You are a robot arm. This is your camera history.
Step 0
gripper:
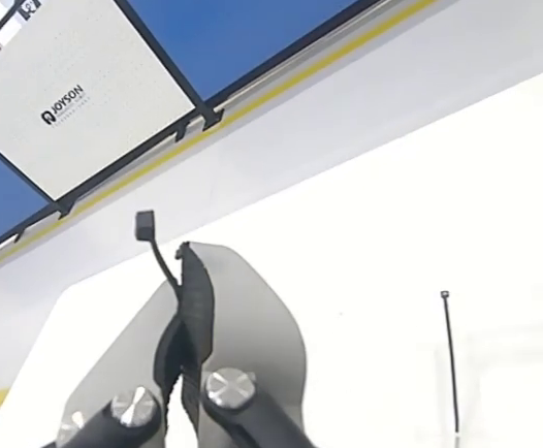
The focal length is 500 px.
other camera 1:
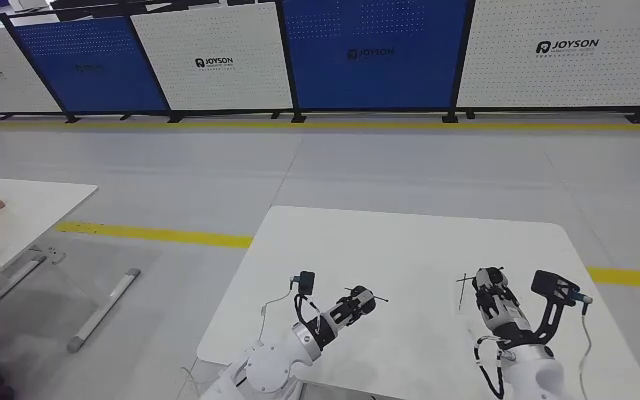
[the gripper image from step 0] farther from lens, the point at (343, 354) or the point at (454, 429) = point at (343, 354)
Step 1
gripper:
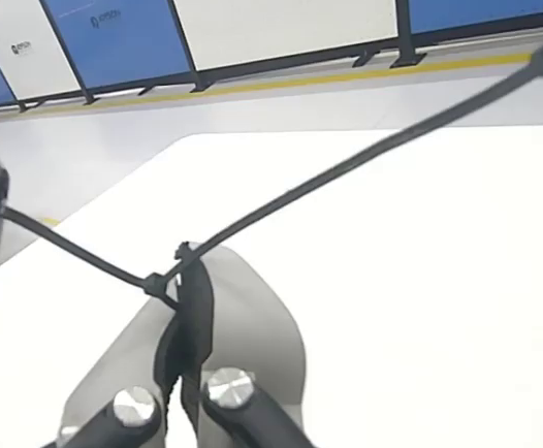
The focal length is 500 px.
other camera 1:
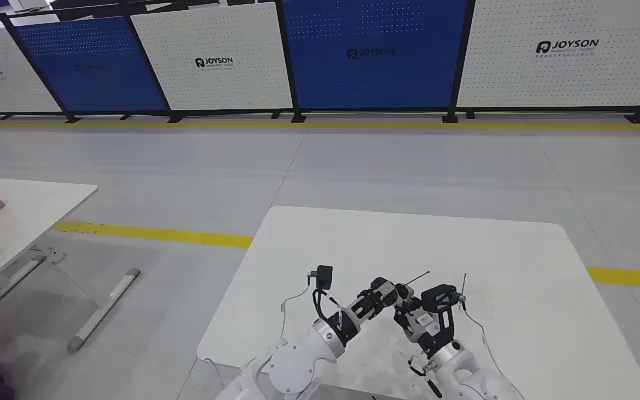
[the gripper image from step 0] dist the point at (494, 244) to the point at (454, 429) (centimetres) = 15.4
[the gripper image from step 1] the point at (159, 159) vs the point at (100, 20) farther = point at (100, 20)
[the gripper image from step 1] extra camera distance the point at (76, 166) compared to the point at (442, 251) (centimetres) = 218.5
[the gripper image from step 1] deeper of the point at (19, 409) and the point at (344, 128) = point at (344, 128)
